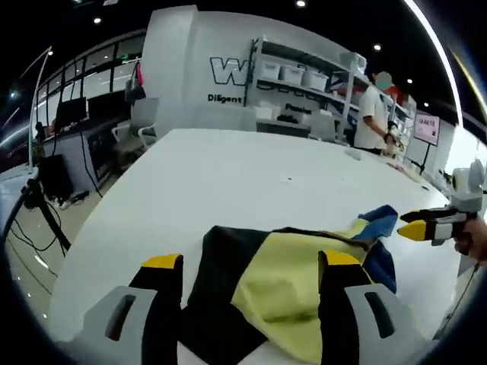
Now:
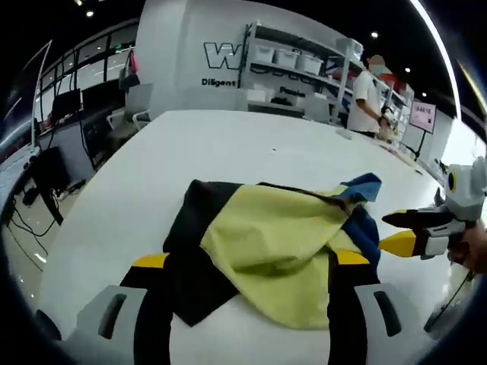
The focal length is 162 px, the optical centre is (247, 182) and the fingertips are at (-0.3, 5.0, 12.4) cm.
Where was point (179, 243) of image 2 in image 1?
[207, 299]
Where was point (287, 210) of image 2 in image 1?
[313, 256]
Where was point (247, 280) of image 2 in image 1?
[278, 329]
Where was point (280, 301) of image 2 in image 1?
[308, 342]
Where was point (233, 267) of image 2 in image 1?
[264, 319]
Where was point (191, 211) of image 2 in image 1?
[215, 262]
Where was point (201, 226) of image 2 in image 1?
[230, 282]
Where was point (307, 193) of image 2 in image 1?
[332, 237]
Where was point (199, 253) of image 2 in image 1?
[229, 308]
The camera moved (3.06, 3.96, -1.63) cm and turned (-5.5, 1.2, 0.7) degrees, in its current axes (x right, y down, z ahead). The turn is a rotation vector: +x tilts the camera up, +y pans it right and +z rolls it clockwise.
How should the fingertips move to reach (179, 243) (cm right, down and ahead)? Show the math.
Match in image 1: (207, 299)
Lens distortion: too large to triangulate
Depth ≈ 15.4 cm
Right of the camera ≈ -7.3 cm
Down from the camera ≈ 6.6 cm
Offset = (right, down, depth) − fingertips = (-7.3, 6.6, 15.4) − (-0.3, 5.0, 12.4) = (-7.0, 1.6, 3.0) cm
Between the fingers? no
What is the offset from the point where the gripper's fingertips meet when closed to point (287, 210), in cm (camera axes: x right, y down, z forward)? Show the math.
Match in image 1: (313, 256)
Lens distortion: too large to triangulate
Depth ≈ 20.7 cm
Right of the camera ≈ 5.3 cm
Down from the camera ≈ 3.7 cm
Offset = (right, down, depth) − fingertips = (5.3, 3.7, 20.7) − (-0.3, 5.0, 12.4) = (5.6, -1.3, 8.3) cm
Between the fingers? no
